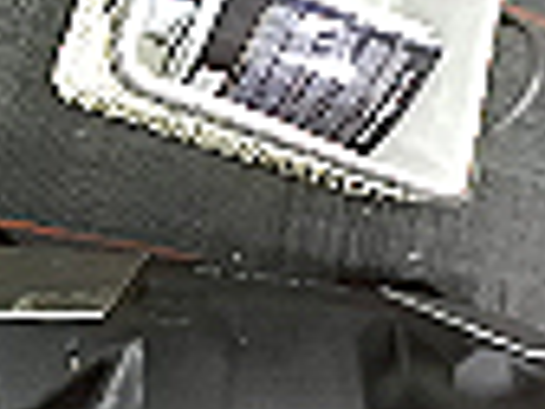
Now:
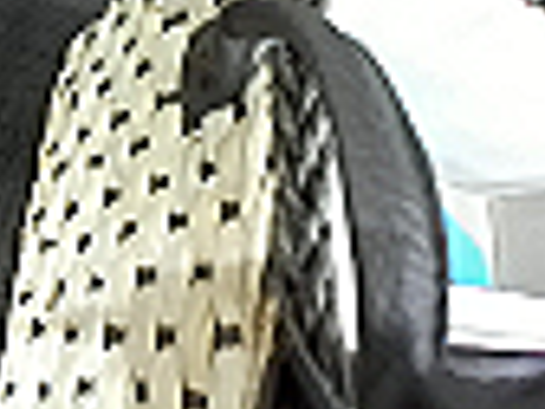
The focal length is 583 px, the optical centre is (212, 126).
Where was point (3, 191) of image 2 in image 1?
out of view
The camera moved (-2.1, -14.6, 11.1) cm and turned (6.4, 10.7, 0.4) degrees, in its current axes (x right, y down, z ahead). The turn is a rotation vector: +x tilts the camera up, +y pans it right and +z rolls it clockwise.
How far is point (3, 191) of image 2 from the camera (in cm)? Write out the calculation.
In image 1: out of view, so can't triangulate
Depth ≈ 49.2 cm
